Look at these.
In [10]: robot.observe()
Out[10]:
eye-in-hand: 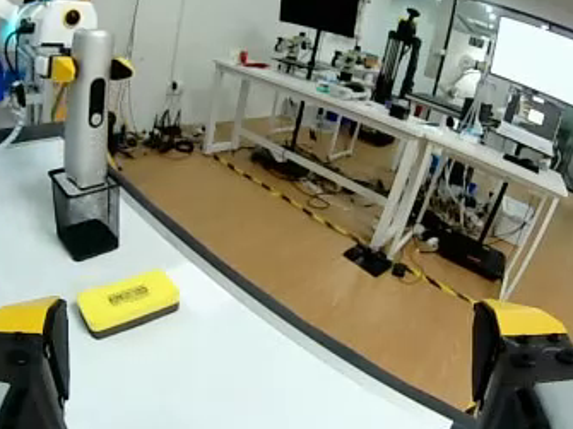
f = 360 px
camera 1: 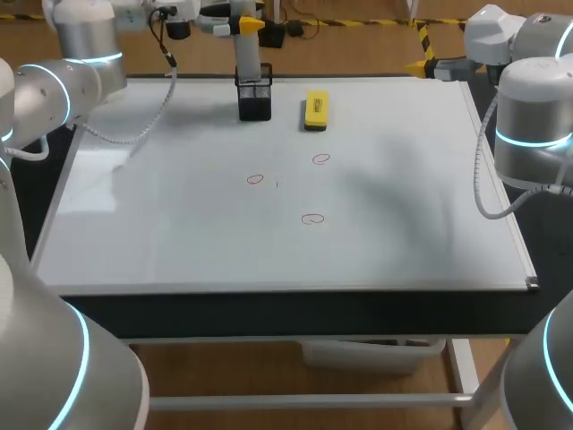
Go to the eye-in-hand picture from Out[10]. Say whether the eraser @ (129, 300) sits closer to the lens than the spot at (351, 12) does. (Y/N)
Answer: Y
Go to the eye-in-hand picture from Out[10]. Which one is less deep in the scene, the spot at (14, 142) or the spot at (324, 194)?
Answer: spot at (14, 142)
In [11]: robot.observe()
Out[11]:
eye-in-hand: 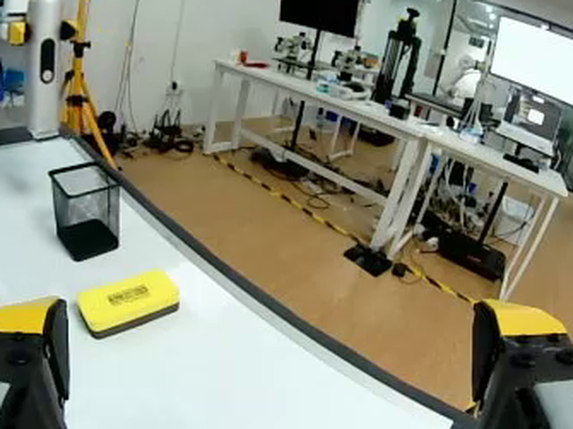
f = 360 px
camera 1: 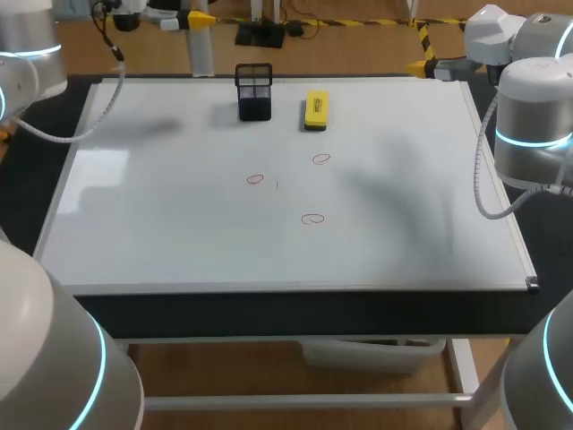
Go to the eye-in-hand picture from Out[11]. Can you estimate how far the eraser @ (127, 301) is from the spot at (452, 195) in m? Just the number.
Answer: 2.74
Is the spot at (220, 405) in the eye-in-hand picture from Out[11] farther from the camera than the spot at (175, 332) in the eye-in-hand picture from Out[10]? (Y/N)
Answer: N
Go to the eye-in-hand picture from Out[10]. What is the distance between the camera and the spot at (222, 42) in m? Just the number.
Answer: 3.02
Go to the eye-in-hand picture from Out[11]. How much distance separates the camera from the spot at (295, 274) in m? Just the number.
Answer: 1.76
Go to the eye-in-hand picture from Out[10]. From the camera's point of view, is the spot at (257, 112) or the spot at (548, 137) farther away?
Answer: spot at (257, 112)
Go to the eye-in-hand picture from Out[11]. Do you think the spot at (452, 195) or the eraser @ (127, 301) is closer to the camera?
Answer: eraser @ (127, 301)
